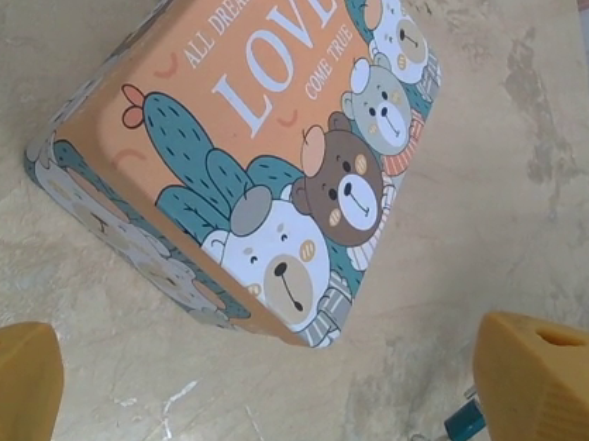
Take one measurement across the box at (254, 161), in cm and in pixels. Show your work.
True size ≈ 18.4 cm
Edges: (148, 277), (402, 3)
Size in the image = sqrt((402 - 148)^2 + (277 - 3)^2) = 374 px
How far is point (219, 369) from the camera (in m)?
0.266
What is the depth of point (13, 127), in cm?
22.0
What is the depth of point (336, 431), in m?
0.310
